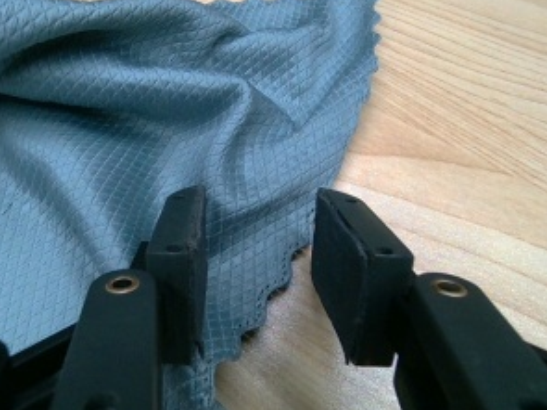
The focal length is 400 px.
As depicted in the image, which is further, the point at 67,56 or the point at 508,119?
the point at 508,119

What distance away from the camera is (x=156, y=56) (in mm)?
112

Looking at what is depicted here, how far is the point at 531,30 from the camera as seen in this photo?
0.177 m

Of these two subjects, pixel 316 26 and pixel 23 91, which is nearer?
pixel 23 91

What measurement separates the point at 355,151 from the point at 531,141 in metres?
0.062

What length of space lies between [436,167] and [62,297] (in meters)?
0.115

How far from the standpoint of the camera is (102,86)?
0.099 m

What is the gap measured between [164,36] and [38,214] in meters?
0.059

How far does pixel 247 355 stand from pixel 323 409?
0.021 meters

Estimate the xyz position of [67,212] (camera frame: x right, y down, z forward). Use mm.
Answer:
(-49, 2, 92)

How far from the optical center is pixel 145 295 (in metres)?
0.063

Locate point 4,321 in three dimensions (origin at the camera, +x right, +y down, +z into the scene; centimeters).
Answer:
(-5.9, 2.6, 8.2)

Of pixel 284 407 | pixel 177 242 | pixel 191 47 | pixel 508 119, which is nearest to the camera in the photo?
pixel 177 242

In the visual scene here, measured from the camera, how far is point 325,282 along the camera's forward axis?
8.8 cm

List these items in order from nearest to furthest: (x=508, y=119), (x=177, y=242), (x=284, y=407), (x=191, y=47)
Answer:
(x=177, y=242), (x=284, y=407), (x=191, y=47), (x=508, y=119)

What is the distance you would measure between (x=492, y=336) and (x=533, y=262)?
0.239ft

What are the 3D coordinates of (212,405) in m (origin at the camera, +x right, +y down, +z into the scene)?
(-0.012, 0.039, 0.078)

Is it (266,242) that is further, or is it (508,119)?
(508,119)

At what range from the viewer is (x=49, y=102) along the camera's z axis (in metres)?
0.111

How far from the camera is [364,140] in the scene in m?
0.136

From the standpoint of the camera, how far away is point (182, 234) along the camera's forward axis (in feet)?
0.244

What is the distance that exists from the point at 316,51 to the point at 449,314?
0.359 feet

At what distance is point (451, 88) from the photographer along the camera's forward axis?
15.5 cm
